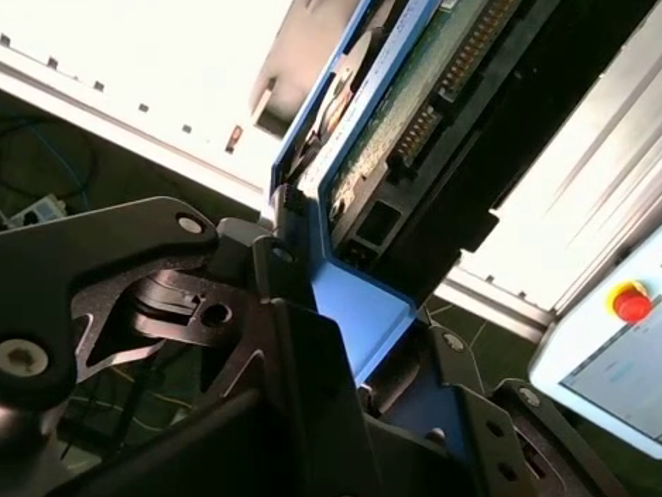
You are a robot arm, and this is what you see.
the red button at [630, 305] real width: 2.8 centimetres
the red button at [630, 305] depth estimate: 49.4 centimetres
